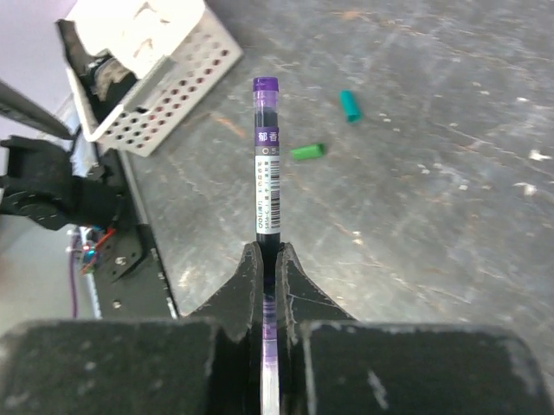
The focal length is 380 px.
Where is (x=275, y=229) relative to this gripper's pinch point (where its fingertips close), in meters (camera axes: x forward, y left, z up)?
(-0.005, -0.001, 0.009)

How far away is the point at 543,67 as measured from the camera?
0.273 meters

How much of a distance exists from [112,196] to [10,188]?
0.124 m

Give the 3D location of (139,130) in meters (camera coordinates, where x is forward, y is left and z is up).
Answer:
(0.464, 0.171, 0.096)

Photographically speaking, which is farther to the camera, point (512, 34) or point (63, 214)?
point (63, 214)

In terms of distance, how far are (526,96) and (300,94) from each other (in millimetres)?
202

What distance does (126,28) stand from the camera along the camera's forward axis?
17.39 inches

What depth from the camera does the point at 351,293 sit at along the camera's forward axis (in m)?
0.309

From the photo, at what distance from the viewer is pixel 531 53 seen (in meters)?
0.280

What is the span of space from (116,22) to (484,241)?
1.523 ft

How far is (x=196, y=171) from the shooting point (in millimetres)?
450

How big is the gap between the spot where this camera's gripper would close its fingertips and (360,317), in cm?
18.1

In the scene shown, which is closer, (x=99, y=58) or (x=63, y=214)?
(x=63, y=214)

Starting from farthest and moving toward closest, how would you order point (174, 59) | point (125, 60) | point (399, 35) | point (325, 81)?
point (125, 60), point (174, 59), point (325, 81), point (399, 35)

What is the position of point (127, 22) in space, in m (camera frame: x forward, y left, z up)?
(0.441, 0.177, 0.219)

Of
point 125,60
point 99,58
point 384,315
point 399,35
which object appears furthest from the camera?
point 99,58

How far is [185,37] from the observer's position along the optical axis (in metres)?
0.392

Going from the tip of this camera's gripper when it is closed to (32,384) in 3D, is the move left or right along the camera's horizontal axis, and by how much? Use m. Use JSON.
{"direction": "left", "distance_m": 0.019}

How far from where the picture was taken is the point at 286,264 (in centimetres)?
11.7

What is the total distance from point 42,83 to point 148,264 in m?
0.432

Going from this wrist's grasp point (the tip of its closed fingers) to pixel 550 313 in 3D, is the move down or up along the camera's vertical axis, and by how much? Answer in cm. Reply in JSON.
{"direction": "down", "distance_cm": 5.0}

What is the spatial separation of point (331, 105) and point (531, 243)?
208 mm

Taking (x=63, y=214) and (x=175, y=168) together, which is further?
(x=175, y=168)

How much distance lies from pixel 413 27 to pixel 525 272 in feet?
0.760

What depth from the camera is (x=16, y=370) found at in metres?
0.032

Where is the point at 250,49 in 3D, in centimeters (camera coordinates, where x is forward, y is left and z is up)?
(45.3, 3.2, 19.1)

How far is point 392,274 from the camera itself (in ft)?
0.967
